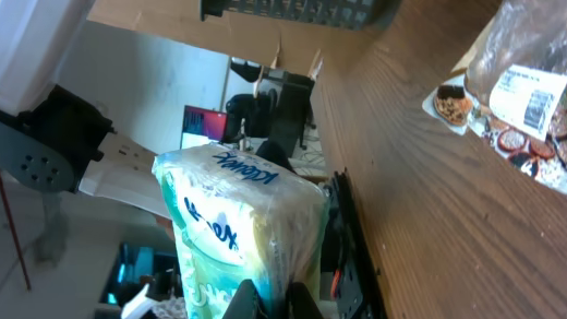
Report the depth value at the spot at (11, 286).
I'd estimate 297.7 cm.
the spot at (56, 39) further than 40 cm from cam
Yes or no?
no
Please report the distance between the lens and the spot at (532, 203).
24.7 cm.
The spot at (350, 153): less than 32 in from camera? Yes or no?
yes
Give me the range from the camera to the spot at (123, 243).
Around 371.5 cm.
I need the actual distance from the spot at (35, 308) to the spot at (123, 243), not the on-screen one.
They're about 96.7 cm apart.
